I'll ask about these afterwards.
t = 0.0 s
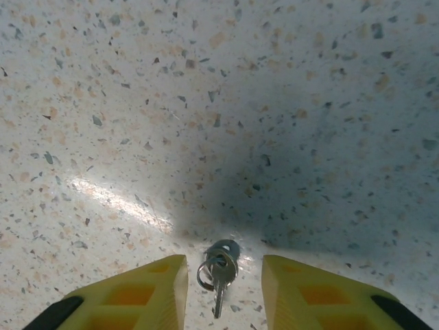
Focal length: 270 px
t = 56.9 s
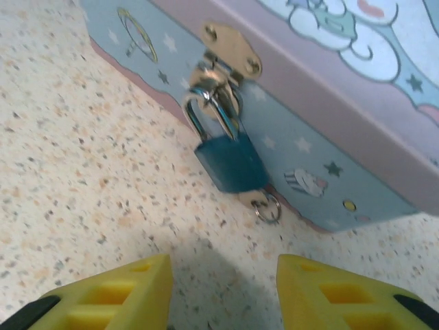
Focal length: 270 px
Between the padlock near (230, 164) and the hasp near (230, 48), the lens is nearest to the hasp.
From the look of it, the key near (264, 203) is 5.1 inches from the camera.
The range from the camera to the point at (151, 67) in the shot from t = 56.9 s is 4.7 inches.
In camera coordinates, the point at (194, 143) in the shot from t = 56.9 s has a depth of 5.4 inches.
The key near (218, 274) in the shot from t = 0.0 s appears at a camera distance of 4.1 inches.
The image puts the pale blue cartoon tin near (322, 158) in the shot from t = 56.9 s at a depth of 3.7 inches.
